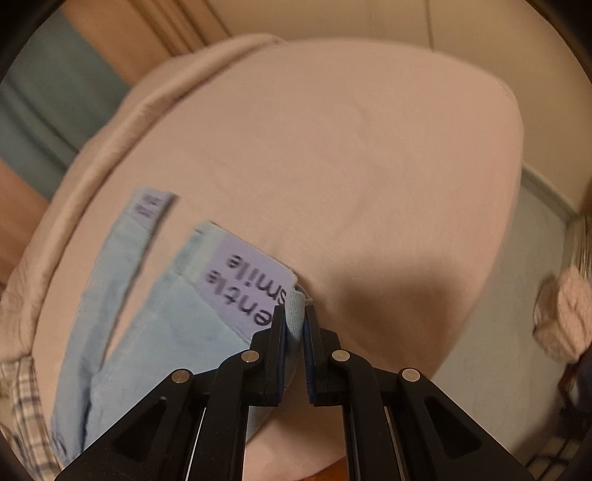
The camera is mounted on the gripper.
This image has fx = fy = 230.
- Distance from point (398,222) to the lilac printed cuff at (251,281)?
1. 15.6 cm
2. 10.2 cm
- 2. 10.2 cm
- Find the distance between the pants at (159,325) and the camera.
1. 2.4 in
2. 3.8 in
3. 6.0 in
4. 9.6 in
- 3. 6.0 in
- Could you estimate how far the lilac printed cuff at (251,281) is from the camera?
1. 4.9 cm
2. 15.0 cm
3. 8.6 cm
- 2. 15.0 cm
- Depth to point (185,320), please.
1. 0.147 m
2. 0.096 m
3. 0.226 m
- 1. 0.147 m
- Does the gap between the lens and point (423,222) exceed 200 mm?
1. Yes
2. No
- 2. No
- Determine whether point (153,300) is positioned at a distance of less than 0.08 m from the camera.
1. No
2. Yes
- 1. No
